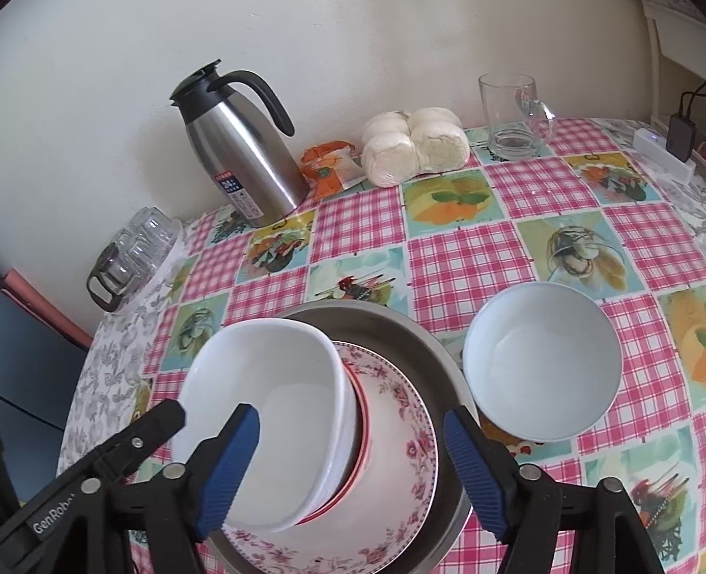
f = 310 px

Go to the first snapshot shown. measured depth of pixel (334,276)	36 cm
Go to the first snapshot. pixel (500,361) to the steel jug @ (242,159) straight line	41 cm
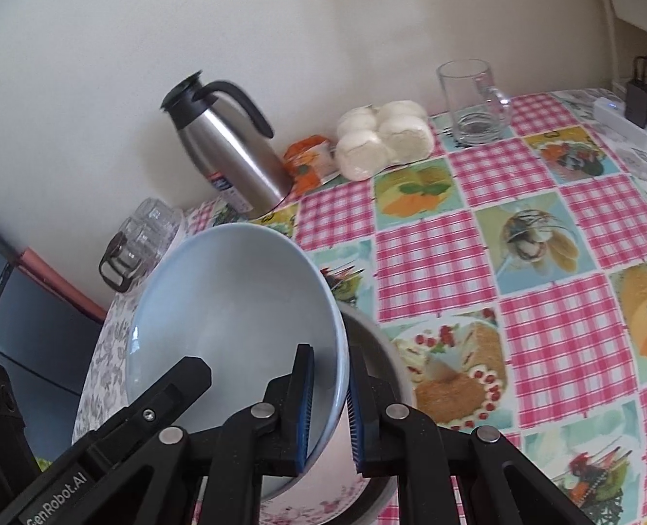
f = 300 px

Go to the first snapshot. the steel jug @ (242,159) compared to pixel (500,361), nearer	pixel (500,361)
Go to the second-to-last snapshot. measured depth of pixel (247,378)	19 cm
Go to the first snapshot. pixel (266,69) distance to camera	43 cm
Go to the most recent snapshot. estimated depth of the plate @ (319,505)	18 cm
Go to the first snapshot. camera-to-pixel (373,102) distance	48 cm
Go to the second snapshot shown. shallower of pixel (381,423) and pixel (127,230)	pixel (381,423)
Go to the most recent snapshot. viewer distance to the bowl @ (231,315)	15 cm
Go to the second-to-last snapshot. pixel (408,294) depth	31 cm
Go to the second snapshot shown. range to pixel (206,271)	14 cm
